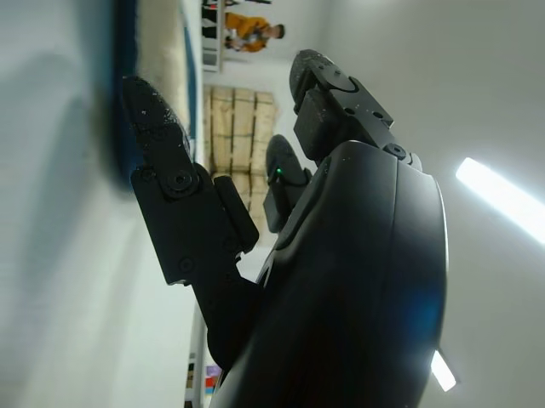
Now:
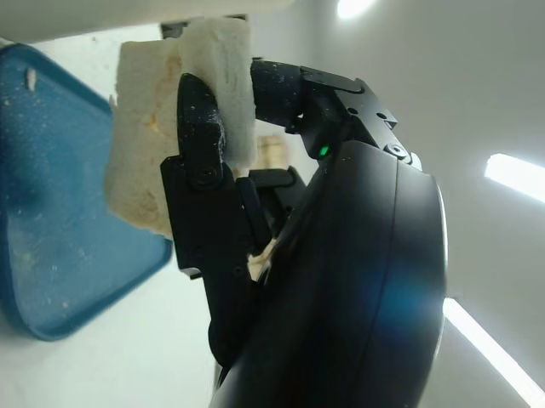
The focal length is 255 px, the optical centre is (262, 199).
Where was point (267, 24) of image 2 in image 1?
out of view
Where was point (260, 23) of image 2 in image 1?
out of view
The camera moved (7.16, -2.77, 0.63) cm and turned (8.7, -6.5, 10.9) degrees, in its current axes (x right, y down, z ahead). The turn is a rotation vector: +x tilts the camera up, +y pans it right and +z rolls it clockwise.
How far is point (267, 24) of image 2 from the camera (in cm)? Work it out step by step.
Same point in image 1: out of view, so can't triangulate
Depth by eye ≈ 449.1 cm
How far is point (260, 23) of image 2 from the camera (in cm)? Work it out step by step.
Same point in image 1: out of view, so can't triangulate
Depth by eye ≈ 445.4 cm
